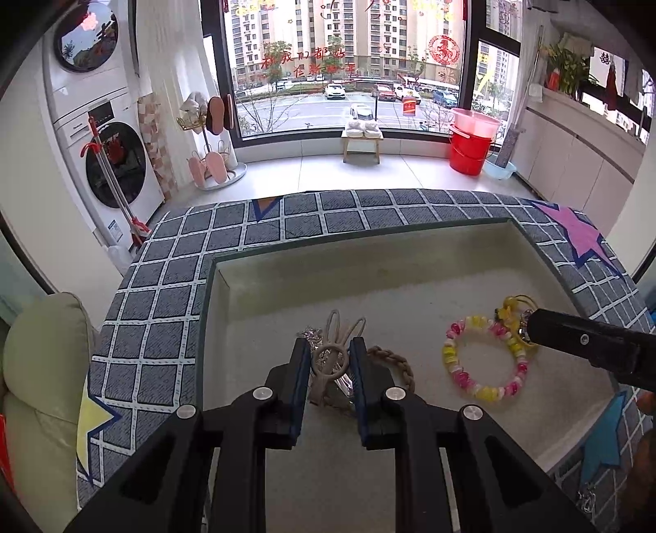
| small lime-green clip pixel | no small lime-green clip visible |
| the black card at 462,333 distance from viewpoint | can't see any black card |
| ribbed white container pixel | ribbed white container not visible |
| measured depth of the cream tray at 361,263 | 20.1 centimetres |
